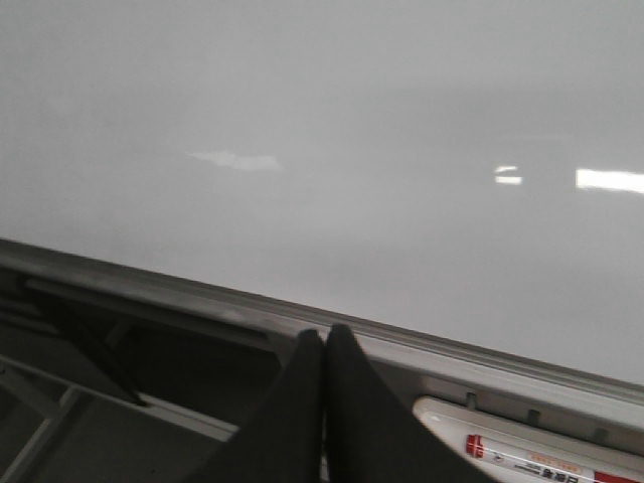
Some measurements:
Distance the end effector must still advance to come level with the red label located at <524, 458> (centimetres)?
16.4 cm.

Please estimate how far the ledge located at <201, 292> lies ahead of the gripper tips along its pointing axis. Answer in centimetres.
15.9 cm.

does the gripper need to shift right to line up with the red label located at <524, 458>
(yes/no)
Yes.

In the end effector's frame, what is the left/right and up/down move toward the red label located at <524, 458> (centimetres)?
Right by 13.8 cm; down by 19.5 cm.

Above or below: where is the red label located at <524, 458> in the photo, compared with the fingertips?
Below.

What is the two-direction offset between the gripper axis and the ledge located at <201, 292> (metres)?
Left by 0.071 m; down by 0.064 m.

